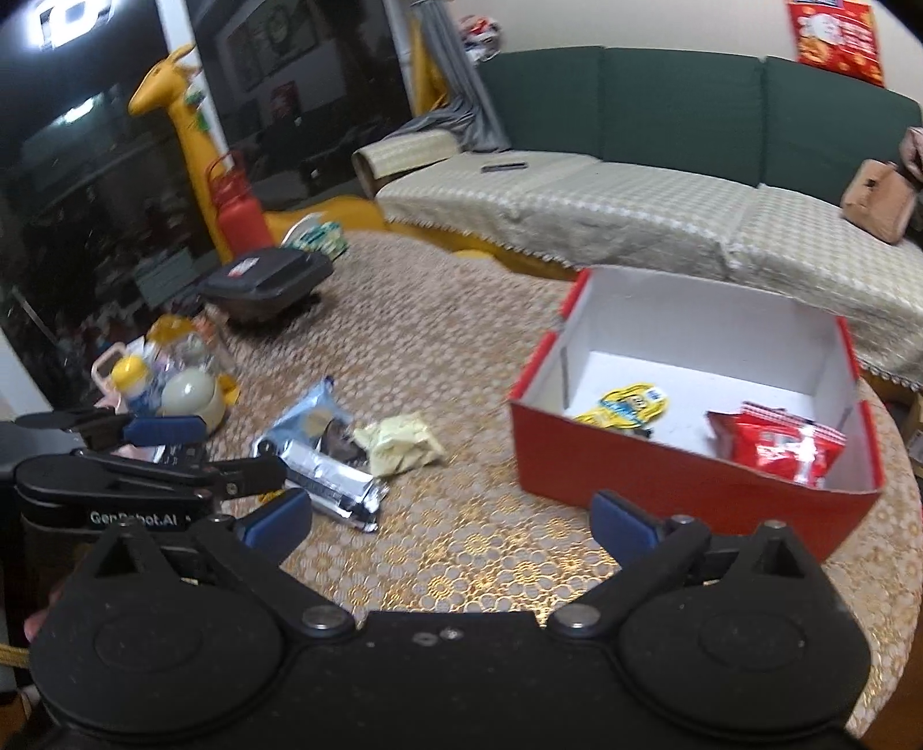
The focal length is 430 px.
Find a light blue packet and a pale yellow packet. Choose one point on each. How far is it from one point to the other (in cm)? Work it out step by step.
Light blue packet: at (308, 418), depth ~ 41.6 cm
Pale yellow packet: at (401, 444), depth ~ 38.1 cm
Difference in the image plane ~ 10.1 cm
Depth difference = 41.6 - 38.1 = 3.5 cm
Total distance = sqrt(difference in the image plane**2 + depth difference**2) = sqrt(10.1**2 + 3.5**2) = 10.7 cm
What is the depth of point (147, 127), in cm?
139.4
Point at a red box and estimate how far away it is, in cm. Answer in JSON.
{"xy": [681, 496], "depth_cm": 25.5}
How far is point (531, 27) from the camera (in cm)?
135.8
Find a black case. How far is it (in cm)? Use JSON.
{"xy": [265, 282], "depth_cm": 59.1}
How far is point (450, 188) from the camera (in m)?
1.310
